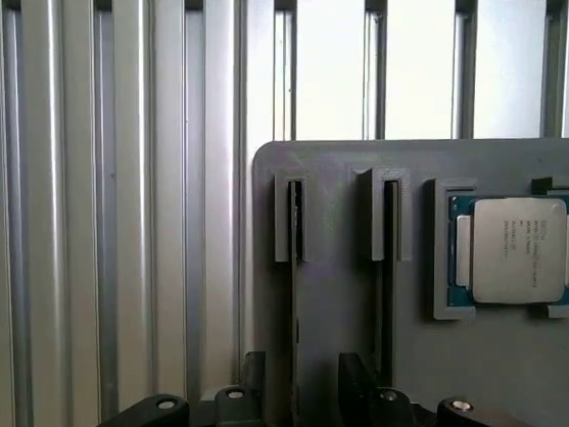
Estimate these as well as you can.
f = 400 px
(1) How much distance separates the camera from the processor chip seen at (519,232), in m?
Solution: 0.159 m
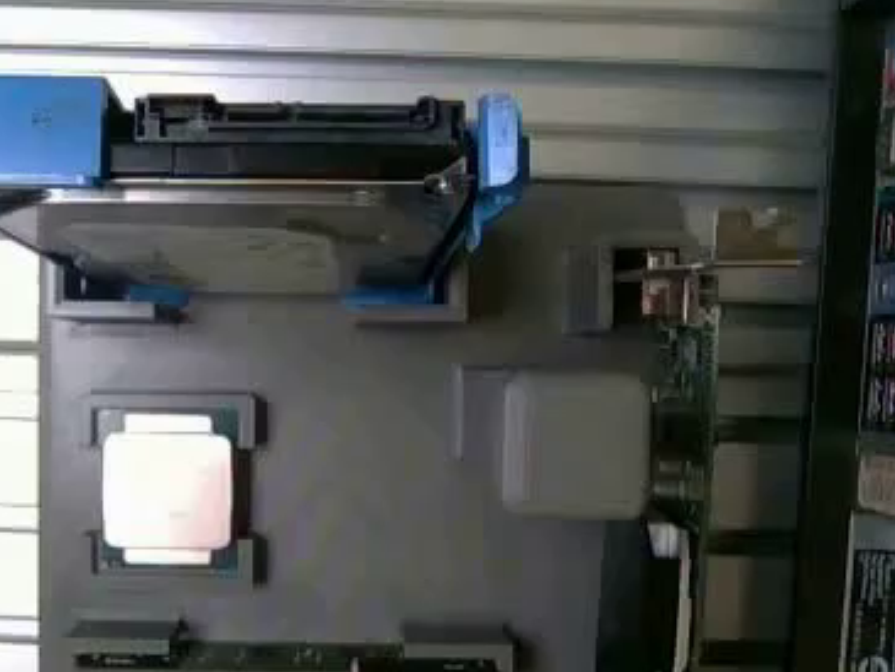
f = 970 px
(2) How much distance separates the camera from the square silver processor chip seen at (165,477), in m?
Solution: 0.314 m
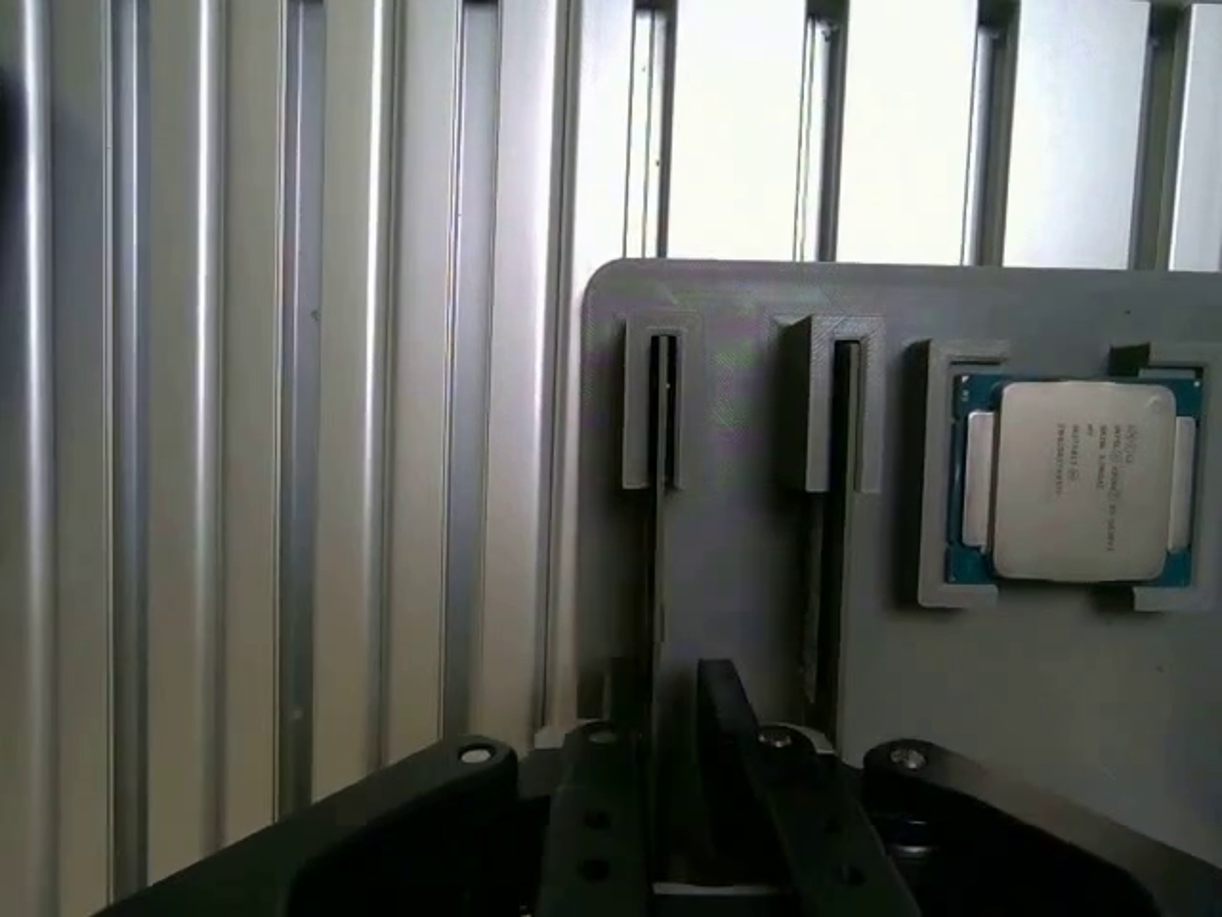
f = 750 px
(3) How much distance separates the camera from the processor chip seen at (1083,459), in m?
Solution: 0.157 m
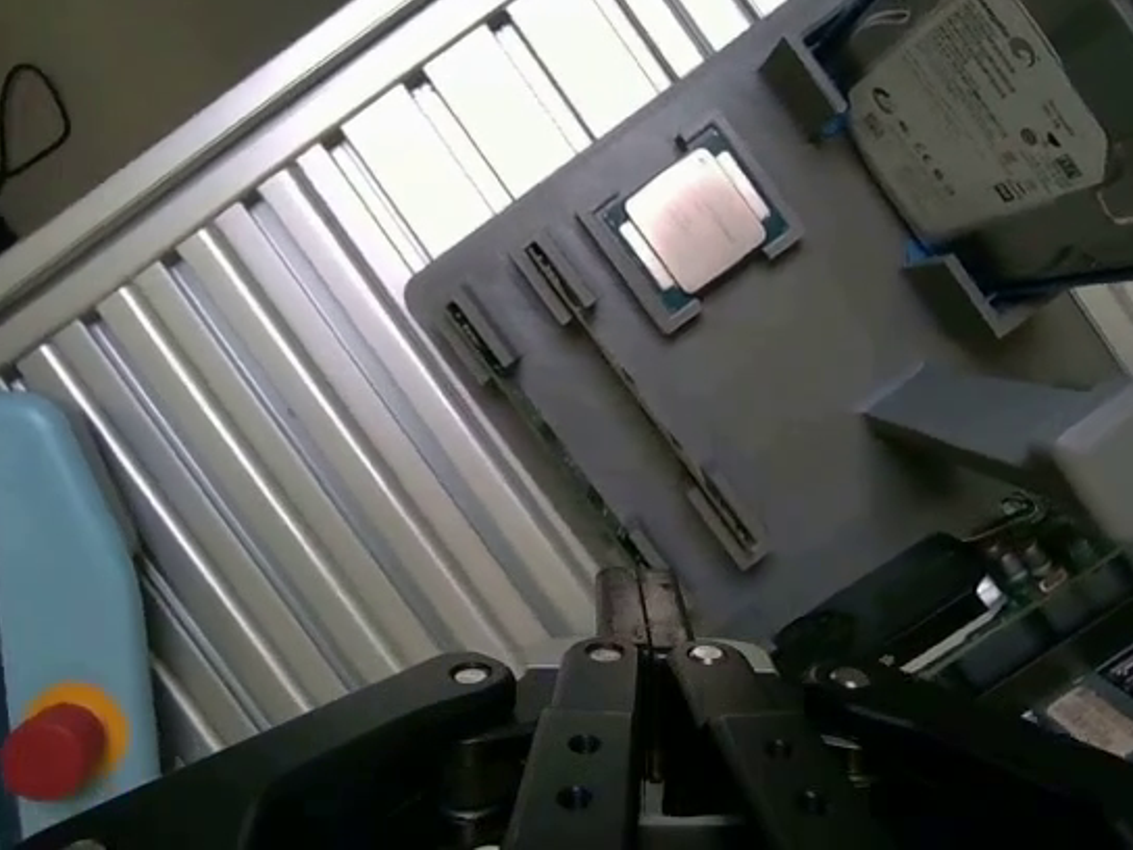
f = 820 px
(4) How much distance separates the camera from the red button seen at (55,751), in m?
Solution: 0.275 m
